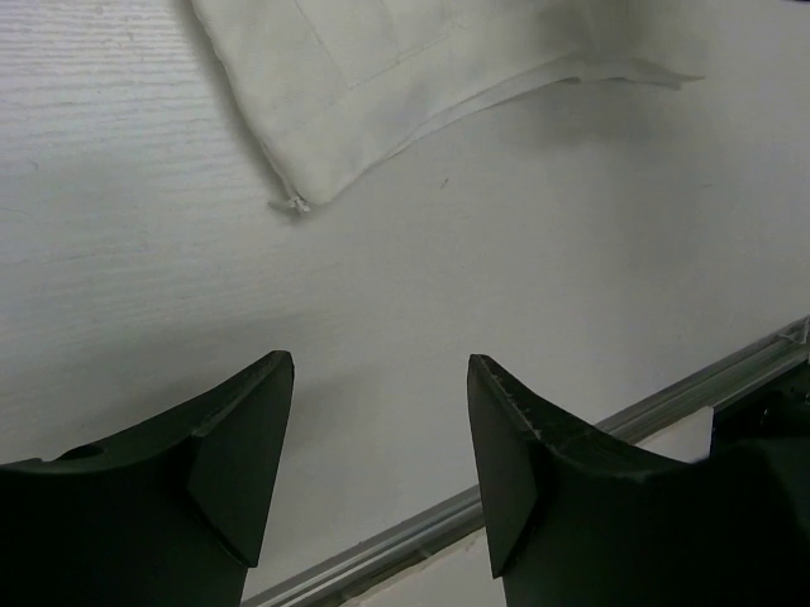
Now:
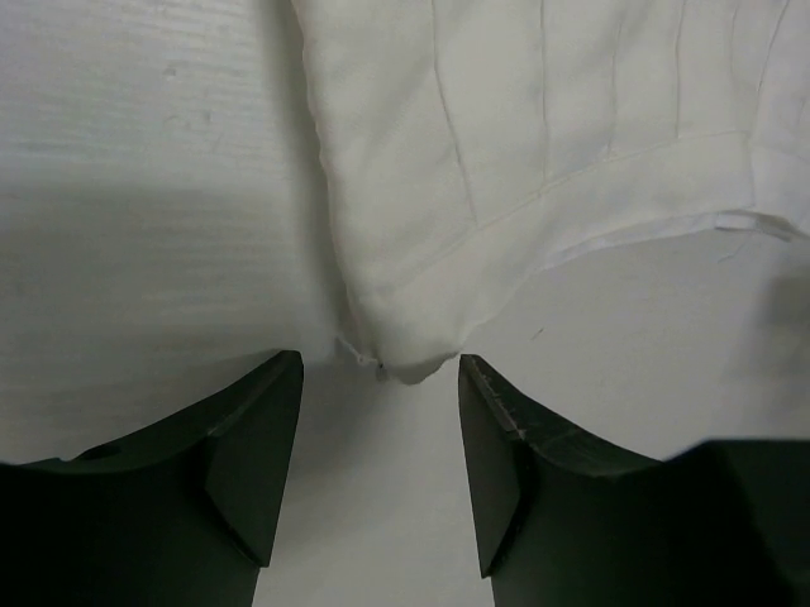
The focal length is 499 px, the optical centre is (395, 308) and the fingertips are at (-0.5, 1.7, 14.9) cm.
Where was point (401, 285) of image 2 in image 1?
[294, 130]
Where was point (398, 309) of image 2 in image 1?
[296, 148]
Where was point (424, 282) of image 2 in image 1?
[315, 130]
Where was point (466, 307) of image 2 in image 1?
[356, 148]
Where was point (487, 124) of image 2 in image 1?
[334, 10]
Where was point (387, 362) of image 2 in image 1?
[306, 194]
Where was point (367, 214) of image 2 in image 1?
[255, 82]
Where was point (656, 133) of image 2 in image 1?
[487, 5]
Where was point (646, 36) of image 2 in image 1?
out of view
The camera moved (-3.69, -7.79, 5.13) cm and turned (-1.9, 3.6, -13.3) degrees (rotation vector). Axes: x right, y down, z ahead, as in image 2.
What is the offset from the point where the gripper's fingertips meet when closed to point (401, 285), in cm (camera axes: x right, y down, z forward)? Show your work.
Same point in image 1: (294, 130)
Lens distortion: small
Without the rotation = (294, 130) rotated by (1.9, -3.6, 13.3) degrees = (307, 86)
Shift in y = 86 − 285 = -199 px
Pixels from centre = 86 − 308 = -222 px
Depth = (focal length × move down − pixels from centre × move ahead) ÷ shift = (499 × (-7.79) − (-222) × 5.13) ÷ (-199) = (-3887.21 − (-1138.86)) ÷ (-199) = -2748.35 ÷ (-199) = 13.8 cm
Right of the camera = (x − centre x) × depth ÷ focal length = (401 − 395) × 13.8 ÷ 499 = 0.2 cm
Down from the camera = (y − centre y) × depth ÷ focal length = (285 − 308) × 13.8 ÷ 499 = -0.6 cm
From the fingertips = (right, down, depth) − fingertips = (0.2, -0.6, 13.8) − (-0.5, 1.7, 14.9) = (0.7, -2.3, -1.1) cm
Would the fingertips close on that exact spot? no
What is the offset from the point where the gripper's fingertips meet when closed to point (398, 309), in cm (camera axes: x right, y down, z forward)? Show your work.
Same point in image 1: (296, 148)
Lens distortion: small
Without the rotation = (296, 148) rotated by (1.9, -3.6, 13.3) degrees = (305, 105)
Shift in y = 105 − 309 = -204 px
Pixels from centre = 105 − 308 = -203 px
Depth = (focal length × move down − pixels from centre × move ahead) ÷ shift = (499 × (-7.79) − (-203) × 5.13) ÷ (-204) = (-3887.21 − (-1041.39)) ÷ (-204) = -2845.82 ÷ (-204) = 14.0 cm
Right of the camera = (x − centre x) × depth ÷ focal length = (398 − 395) × 14.0 ÷ 499 = 0.1 cm
Down from the camera = (y − centre y) × depth ÷ focal length = (309 − 308) × 14.0 ÷ 499 = 0.0 cm
From the fingertips = (right, down, depth) − fingertips = (0.1, 0.0, 14.0) − (-0.5, 1.7, 14.9) = (0.6, -1.7, -0.9) cm
Would the fingertips close on that exact spot? maybe
